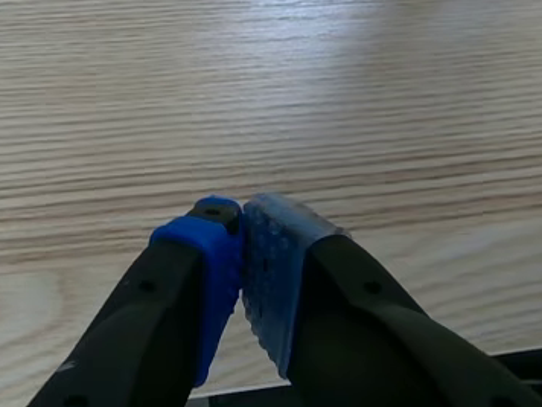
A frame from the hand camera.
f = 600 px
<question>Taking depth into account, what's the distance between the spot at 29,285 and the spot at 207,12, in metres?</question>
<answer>0.08</answer>
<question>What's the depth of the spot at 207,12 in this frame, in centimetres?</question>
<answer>16</answer>
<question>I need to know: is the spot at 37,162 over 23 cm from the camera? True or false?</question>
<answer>false</answer>
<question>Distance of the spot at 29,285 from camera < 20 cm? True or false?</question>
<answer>true</answer>
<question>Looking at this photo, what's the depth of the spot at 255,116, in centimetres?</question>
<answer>16</answer>
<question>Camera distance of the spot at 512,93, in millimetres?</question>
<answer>177</answer>
